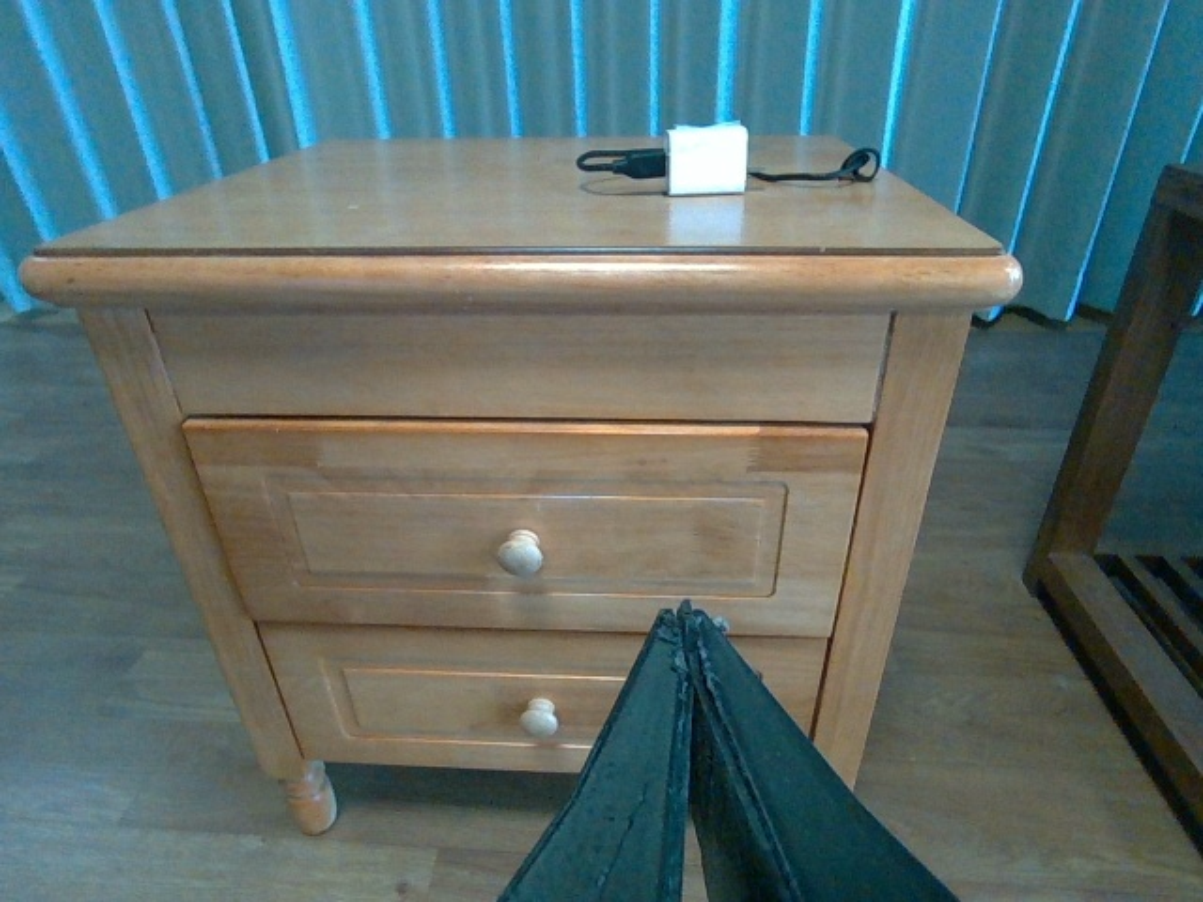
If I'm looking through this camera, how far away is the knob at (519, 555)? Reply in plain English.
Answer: The estimated depth of the knob at (519, 555) from the camera is 416 mm.
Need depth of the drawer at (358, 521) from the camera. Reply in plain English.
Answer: The drawer at (358, 521) lies at roughly 436 mm from the camera.
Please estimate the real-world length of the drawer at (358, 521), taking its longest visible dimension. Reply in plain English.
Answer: Based on the photo, the length of the drawer at (358, 521) is estimated at 367 mm.
